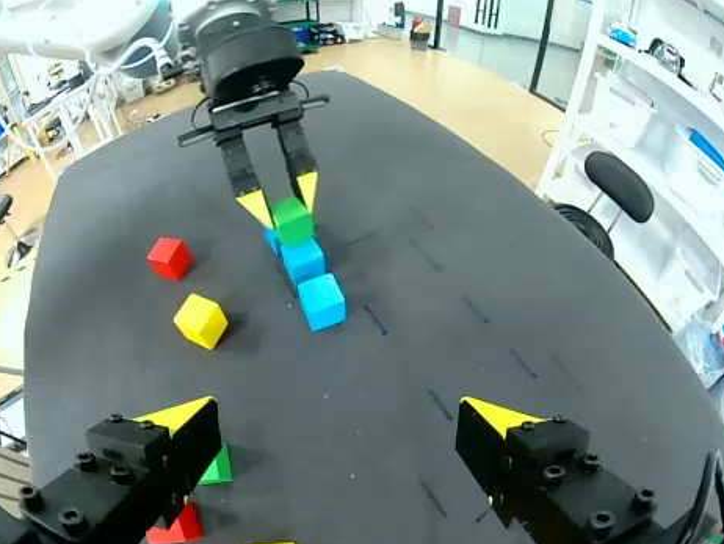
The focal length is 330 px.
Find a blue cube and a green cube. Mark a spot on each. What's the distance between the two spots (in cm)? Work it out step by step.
Blue cube: at (320, 297), depth ≈ 25.6 cm
Green cube: at (293, 220), depth ≈ 26.8 cm
Offset in the image plane ≈ 6.7 cm
Depth offset = 26.8 - 25.6 = 1.2 cm
Straight-line distance = sqrt(offset in the image plane^2 + depth offset^2) = sqrt(6.7^2 + 1.2^2) = 6.8 cm
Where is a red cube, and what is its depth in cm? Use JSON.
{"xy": [171, 259], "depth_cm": 28.6}
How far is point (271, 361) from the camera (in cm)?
25.5
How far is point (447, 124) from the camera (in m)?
2.06
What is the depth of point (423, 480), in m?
0.20
